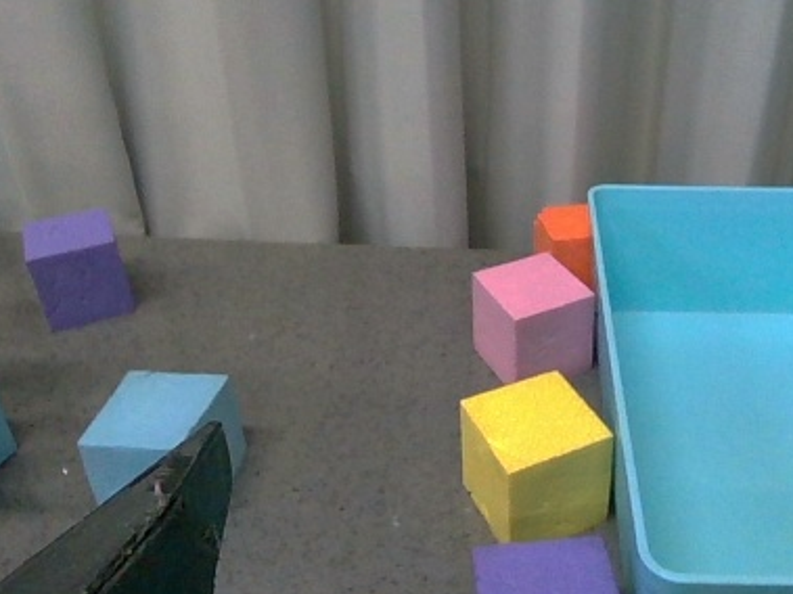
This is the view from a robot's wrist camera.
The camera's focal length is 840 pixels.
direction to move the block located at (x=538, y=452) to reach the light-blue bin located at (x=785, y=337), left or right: right
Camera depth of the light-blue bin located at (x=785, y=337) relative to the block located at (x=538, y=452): farther.
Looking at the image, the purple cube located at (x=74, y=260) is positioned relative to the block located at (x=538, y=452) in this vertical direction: up.
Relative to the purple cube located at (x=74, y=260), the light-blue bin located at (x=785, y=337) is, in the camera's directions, 19.9 inches right, 2.2 inches down and 0.2 inches forward.
